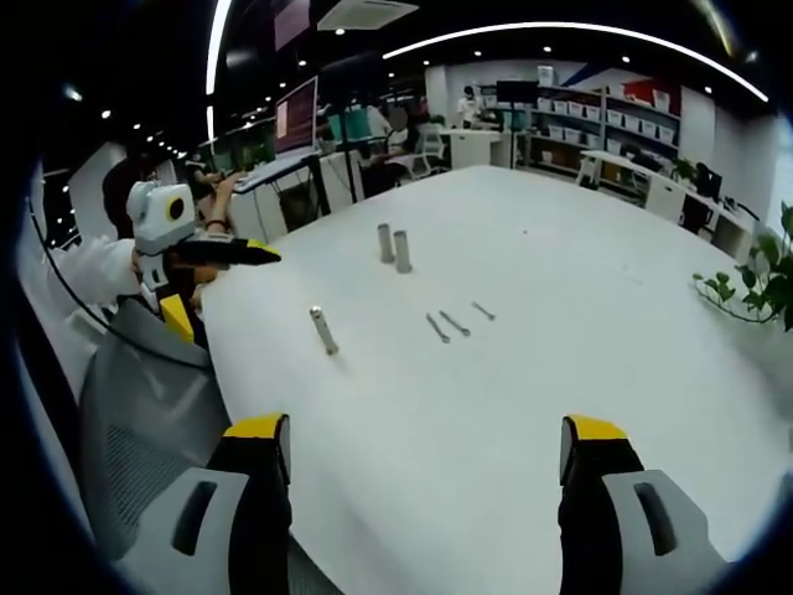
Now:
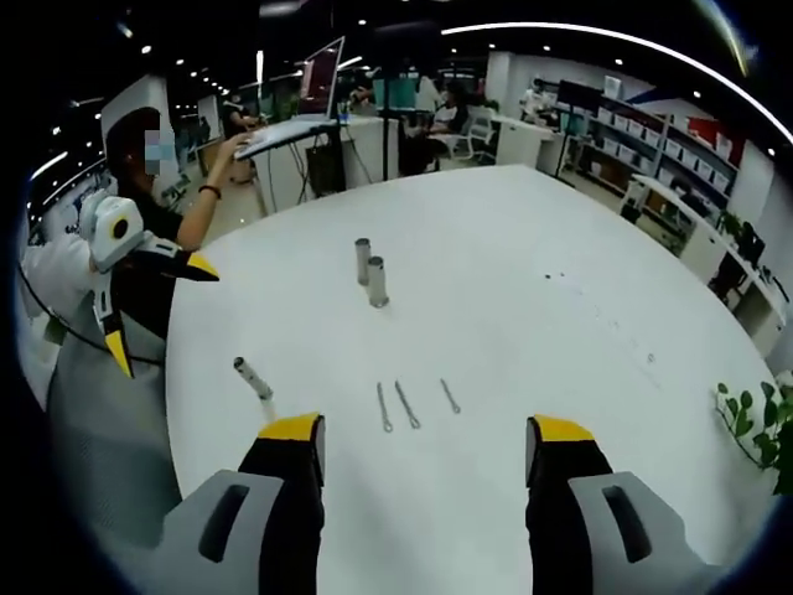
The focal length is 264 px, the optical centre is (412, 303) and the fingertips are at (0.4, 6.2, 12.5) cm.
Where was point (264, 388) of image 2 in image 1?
[331, 343]
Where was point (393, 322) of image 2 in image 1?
[421, 278]
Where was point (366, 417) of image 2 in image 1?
[425, 337]
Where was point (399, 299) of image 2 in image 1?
[420, 265]
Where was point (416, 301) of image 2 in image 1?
[433, 264]
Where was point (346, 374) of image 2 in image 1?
[398, 316]
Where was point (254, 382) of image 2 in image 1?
[325, 333]
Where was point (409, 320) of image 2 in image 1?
[433, 275]
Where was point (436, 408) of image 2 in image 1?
[476, 320]
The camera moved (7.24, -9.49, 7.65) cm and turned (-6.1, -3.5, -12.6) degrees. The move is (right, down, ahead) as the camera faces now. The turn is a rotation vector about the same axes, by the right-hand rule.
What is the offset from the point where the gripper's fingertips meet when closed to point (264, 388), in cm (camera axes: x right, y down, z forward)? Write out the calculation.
Same point in image 1: (331, 343)
Lens distortion: too large to triangulate
Estimated depth ≈ 22.7 cm
Right of the camera ≈ -15.0 cm
Down from the camera ≈ 8.6 cm
From the fingertips = (right, down, depth) - fingertips = (-15.0, 8.6, 22.7) - (0.4, 6.2, 12.5) = (-15.4, 2.4, 10.2) cm
Between the fingers? no
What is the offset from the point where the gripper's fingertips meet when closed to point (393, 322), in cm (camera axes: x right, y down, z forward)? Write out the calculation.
Same point in image 1: (421, 278)
Lens distortion: small
With the camera's turn undone = (421, 278) rotated by (6.1, 3.5, 12.6) degrees = (446, 254)
Shift in y = 254 - 322 = -68 px
Pixels from centre = 254 - 303 = -49 px
Depth = (focal length × move down - pixels from centre × move ahead) / shift = (264 × (-9.49) - (-49) × 7.65) / (-68) = (-2505.36 - (-374.85)) / (-68) = -2130.51 / (-68) = 31.3 cm
Right of the camera = (x - centre x) × depth / focal length = (393 - 412) × 31.3 / 264 = -2.3 cm
Down from the camera = (y - centre y) × depth / focal length = (322 - 303) × 31.3 / 264 = 2.3 cm
From the fingertips = (right, down, depth) - fingertips = (-2.3, 2.3, 31.3) - (0.4, 6.2, 12.5) = (-2.7, -3.9, 18.8) cm
Between the fingers? no
